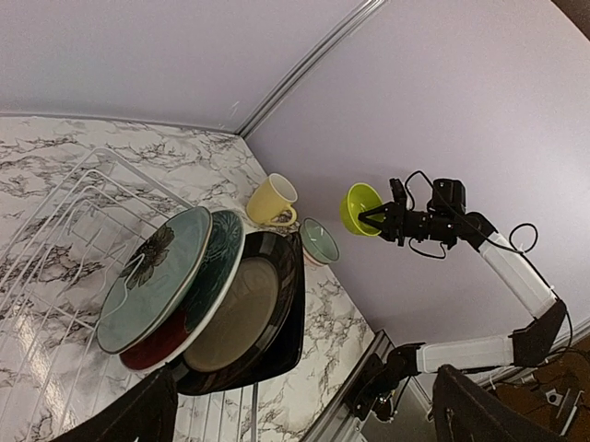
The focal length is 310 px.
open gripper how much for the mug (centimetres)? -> 10.0 centimetres.
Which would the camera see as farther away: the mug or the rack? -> The mug.
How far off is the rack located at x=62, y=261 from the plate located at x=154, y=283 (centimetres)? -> 18.6 centimetres.
